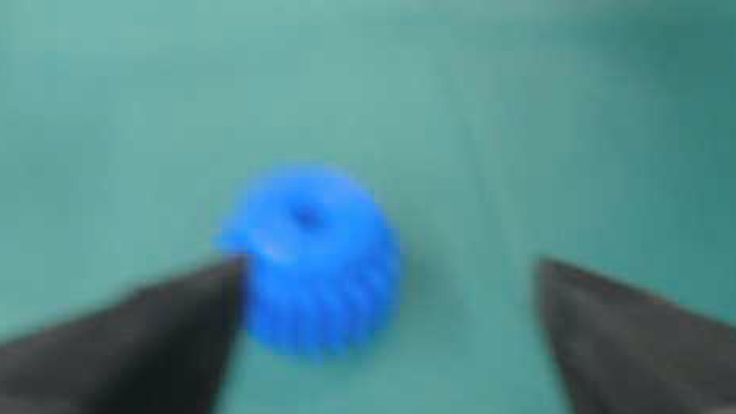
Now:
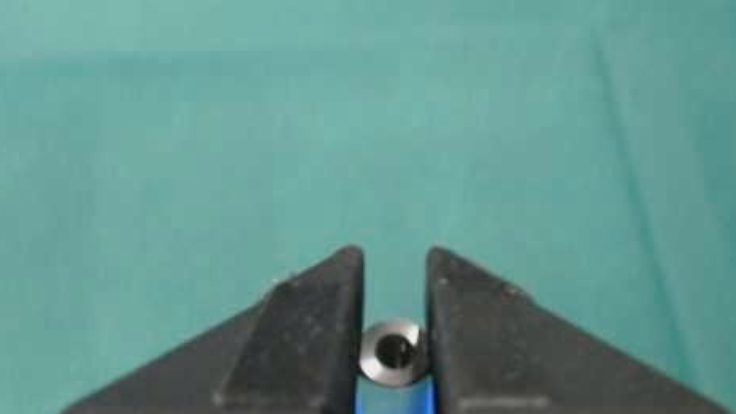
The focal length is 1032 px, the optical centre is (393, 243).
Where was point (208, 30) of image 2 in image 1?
[187, 52]
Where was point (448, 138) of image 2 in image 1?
[340, 106]
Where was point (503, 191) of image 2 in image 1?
[375, 133]
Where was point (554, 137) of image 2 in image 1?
[408, 105]
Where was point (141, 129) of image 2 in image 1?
[145, 103]
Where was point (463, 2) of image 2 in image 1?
[352, 35]
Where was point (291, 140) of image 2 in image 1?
[241, 108]
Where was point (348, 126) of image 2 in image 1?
[277, 101]
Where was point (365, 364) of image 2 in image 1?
moved
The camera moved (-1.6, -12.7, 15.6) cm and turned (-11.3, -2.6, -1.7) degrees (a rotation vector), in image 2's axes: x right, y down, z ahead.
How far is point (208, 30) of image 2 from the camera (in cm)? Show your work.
In image 1: (187, 52)
Lens distortion: small
Corrected for the turn = (187, 52) rotated by (11.3, 2.6, 1.7) degrees = (234, -173)
Disparity in y = -173 - 30 = -203 px
Pixels from centre = -173 - 243 = -416 px
Depth = (focal length · move down - pixels from centre · move ahead) / disparity = (1032 · (-12.7) - (-416) · 15.6) / (-203) = (-13106.4 - (-6489.6)) / (-203) = -6616.8 / (-203) = 32.6 cm
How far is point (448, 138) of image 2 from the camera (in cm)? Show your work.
In image 1: (340, 106)
Lens distortion: small
Corrected for the turn = (340, 106) rotated by (11.3, 2.6, 1.7) degrees = (393, -110)
Disparity in y = -110 - 138 = -248 px
Pixels from centre = -110 - 243 = -353 px
Depth = (focal length · move down - pixels from centre · move ahead) / disparity = (1032 · (-12.7) - (-353) · 15.6) / (-248) = (-13106.4 - (-5506.8)) / (-248) = -7599.6 / (-248) = 30.6 cm
